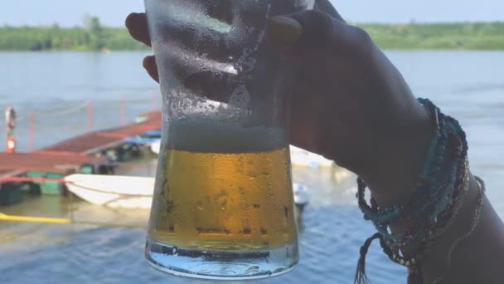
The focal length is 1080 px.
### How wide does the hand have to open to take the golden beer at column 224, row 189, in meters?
Looks like 0.065 meters.

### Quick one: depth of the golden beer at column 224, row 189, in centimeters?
Looks like 52.0 centimeters.

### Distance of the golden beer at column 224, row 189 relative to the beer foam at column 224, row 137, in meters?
Estimated: 0.025 meters.

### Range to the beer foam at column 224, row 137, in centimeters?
51.6 centimeters, roughly.

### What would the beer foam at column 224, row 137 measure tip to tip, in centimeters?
Roughly 5.8 centimeters.

